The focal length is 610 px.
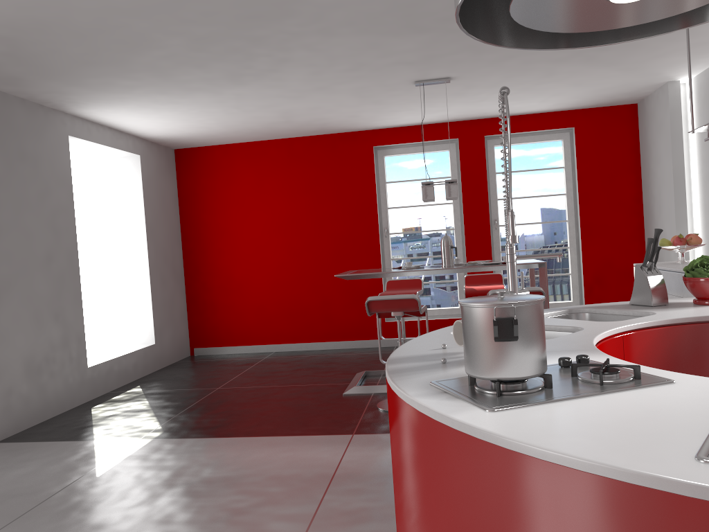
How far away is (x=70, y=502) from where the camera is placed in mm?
3194

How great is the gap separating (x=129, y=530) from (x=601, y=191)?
5995mm

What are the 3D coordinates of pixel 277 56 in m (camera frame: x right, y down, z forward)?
(-0.54, -1.48, 4.34)

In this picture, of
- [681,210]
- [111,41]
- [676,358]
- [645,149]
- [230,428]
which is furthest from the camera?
[645,149]

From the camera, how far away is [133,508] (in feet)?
10.0

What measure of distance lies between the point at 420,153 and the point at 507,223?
16.4ft

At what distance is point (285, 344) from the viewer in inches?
297

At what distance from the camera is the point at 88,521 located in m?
2.94

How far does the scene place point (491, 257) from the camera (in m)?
7.16

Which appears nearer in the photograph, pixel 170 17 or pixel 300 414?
pixel 170 17

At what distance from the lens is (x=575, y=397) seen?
4.09 feet

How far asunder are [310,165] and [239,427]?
3876 mm

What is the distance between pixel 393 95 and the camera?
5.70 metres

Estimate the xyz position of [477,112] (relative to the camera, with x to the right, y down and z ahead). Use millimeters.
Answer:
(1350, -1685, 6745)

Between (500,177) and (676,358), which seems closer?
(676,358)

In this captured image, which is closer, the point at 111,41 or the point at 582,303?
the point at 111,41

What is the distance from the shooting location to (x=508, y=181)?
2.50 m

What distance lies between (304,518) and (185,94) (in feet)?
12.2

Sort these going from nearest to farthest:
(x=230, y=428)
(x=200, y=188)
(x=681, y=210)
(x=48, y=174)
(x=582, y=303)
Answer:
(x=230, y=428)
(x=48, y=174)
(x=681, y=210)
(x=582, y=303)
(x=200, y=188)

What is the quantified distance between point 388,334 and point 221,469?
13.2ft

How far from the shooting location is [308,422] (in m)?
4.38

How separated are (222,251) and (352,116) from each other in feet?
7.98

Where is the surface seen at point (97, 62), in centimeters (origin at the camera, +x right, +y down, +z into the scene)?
(-175, -139, 420)
